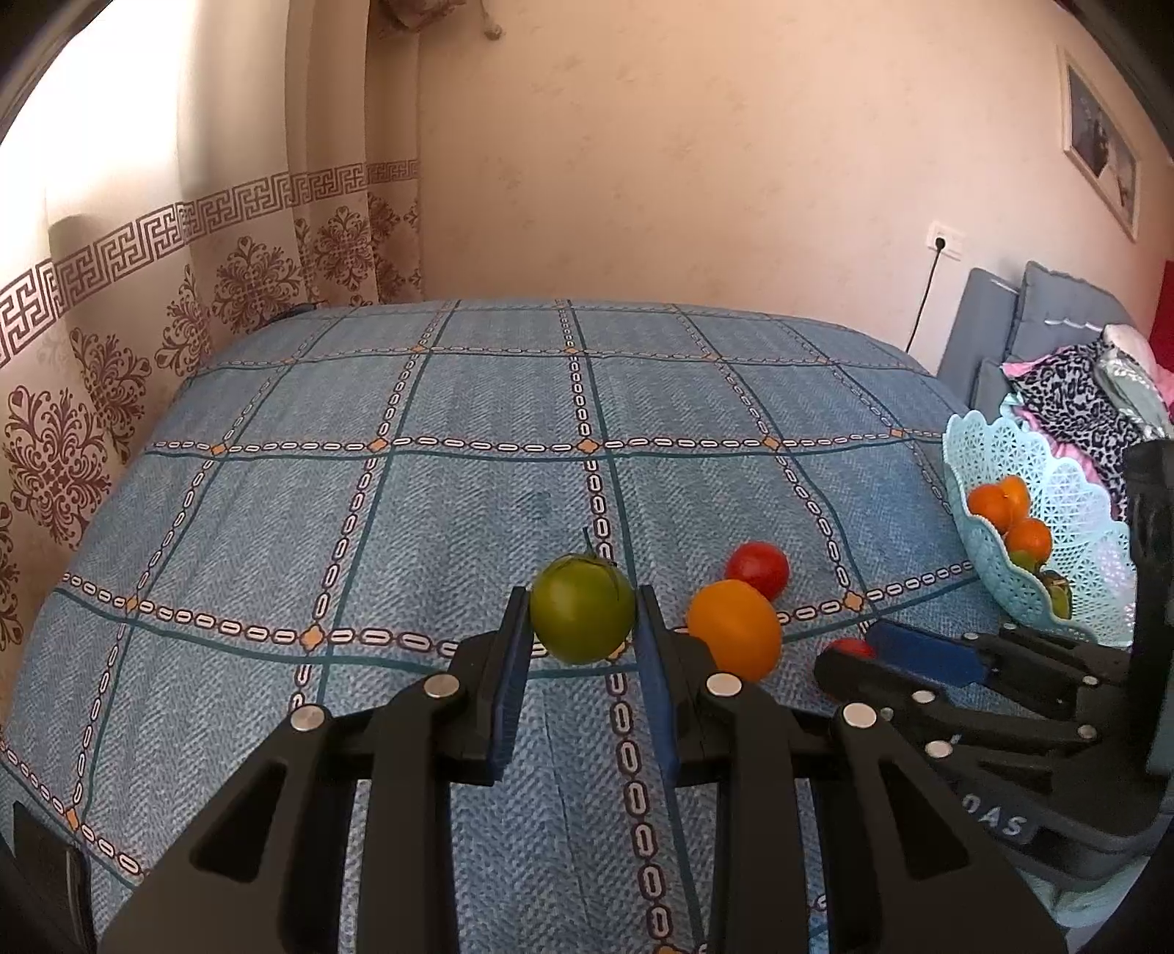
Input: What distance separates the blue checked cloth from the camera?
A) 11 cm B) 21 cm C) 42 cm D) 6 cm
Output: B
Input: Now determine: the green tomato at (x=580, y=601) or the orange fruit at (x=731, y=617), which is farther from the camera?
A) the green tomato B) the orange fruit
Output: B
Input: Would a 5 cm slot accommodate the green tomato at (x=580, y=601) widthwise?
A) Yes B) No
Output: A
